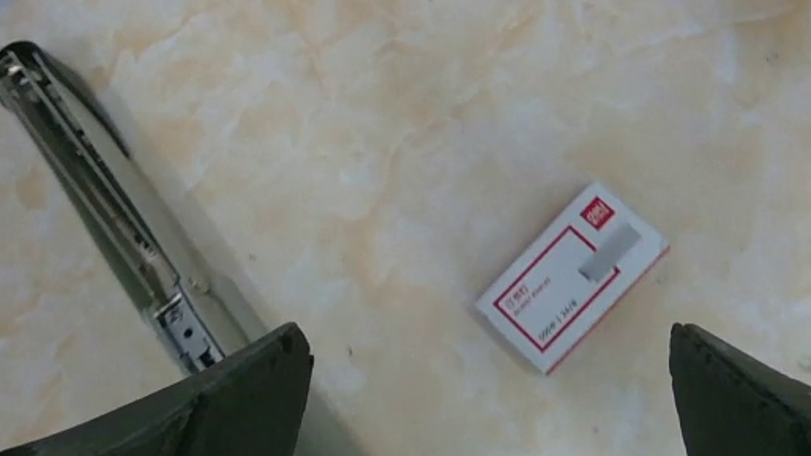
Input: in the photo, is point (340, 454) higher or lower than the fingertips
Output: lower
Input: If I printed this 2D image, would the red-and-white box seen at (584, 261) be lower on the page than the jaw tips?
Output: no
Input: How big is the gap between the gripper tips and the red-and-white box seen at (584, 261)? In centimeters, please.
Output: 9.3 cm
